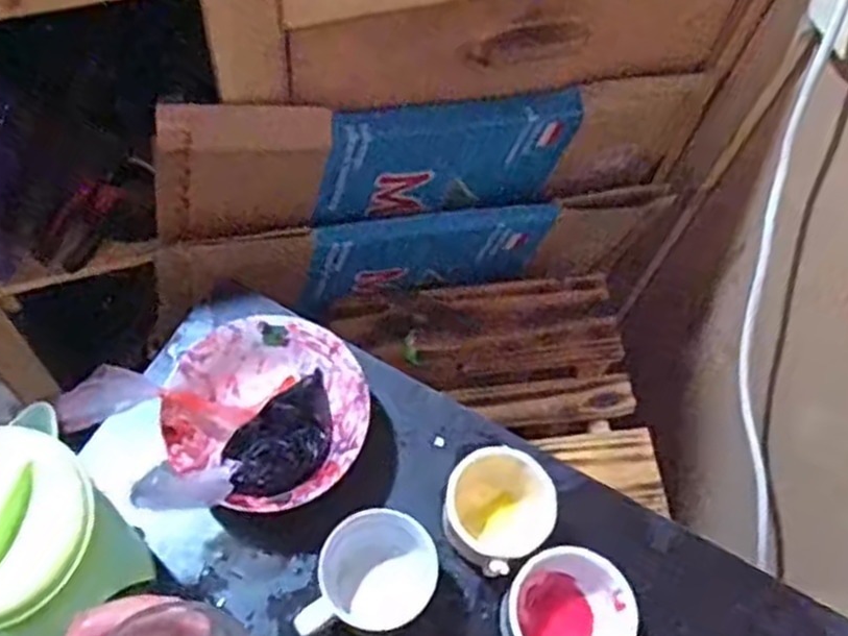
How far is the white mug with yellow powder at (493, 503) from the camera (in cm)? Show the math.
Edge pixels: (499, 444), (499, 576)
Real size ~ 9.8 cm
Apparent size = 576 - 444 = 132 px
Focal length ~ 820 px
Depth = focal length * real size / apparent size = 820 * 9.8 / 132 = 60.9 cm
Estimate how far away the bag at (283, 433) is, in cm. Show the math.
Edge pixels: (230, 479), (331, 414)
Real size ~ 9.1 cm
Apparent size = sqrt((331 - 230)**2 + (479 - 414)**2) = 120 px
Depth = focal length * real size / apparent size = 820 * 9.1 / 120 = 62.2 cm
